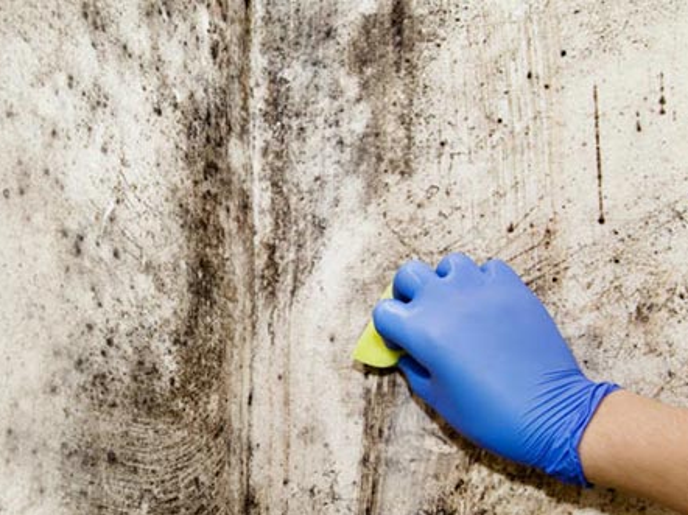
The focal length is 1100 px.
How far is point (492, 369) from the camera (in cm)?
66.7
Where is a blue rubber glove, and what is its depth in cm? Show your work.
Pixel: (492, 363)
Endpoints: (402, 266), (586, 484)
Apparent size = √((586 - 402)² + (484 - 266)²) = 285 px
Actual size ≈ 17.4 cm
Distance from the camera = focal length × actual size / apparent size = 1100 × 17.4 / 285 = 67.2 cm
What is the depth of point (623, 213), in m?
0.67
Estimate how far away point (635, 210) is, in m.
0.67
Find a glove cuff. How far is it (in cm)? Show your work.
Pixel: (575, 434)
Endpoints: (562, 481), (598, 383)
Apparent size = √((598 - 562)² + (481 - 383)²) = 104 px
Actual size ≈ 6.2 cm
Distance from the camera = focal length × actual size / apparent size = 1100 × 6.2 / 104 = 65.6 cm
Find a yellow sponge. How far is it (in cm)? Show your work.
Pixel: (375, 344)
Endpoints: (372, 366), (389, 283)
Apparent size = √((389 - 372)² + (366 - 283)²) = 85 px
Actual size ≈ 5.4 cm
Distance from the camera = focal length × actual size / apparent size = 1100 × 5.4 / 85 = 69.9 cm
